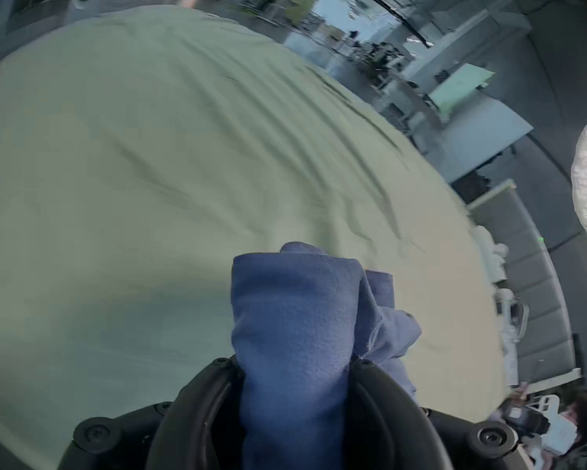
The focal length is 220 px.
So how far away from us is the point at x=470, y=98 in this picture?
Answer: 102.0 inches.
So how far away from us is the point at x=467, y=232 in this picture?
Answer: 35.1 inches.
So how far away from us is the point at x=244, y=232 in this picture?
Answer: 7.6 inches.
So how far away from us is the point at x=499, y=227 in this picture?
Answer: 38.4 inches.
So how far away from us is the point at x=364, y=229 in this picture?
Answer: 12.0 inches.
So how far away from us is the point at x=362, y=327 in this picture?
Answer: 4.0 inches.
